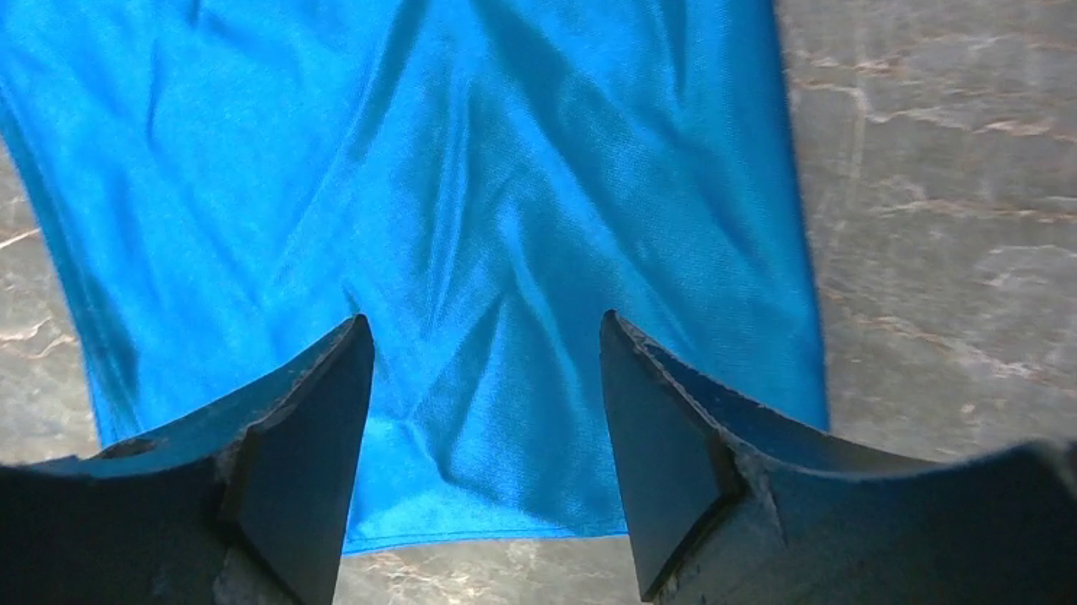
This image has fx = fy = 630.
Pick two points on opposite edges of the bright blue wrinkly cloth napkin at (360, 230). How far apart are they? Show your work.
True size ≈ 25.0 cm
Edge pixels: (44, 230), (802, 230)
Size in pixels = 802 − 44 = 758 px
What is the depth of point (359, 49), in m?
0.187
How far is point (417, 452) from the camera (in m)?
0.208
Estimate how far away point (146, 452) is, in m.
0.071
